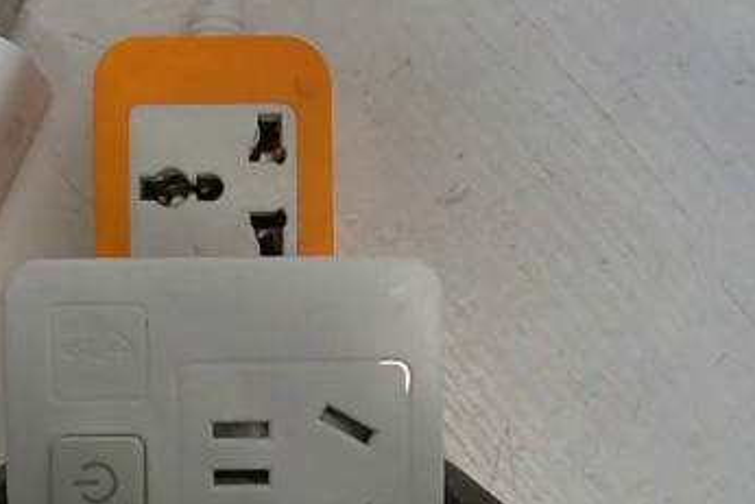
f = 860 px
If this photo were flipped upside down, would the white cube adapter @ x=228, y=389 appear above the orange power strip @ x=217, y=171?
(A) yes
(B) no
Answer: (A) yes
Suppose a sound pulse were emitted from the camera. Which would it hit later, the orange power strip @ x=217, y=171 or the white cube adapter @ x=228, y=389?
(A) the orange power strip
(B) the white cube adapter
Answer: (A) the orange power strip
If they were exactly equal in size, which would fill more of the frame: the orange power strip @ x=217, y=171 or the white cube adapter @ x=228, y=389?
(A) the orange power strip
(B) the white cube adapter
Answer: (B) the white cube adapter
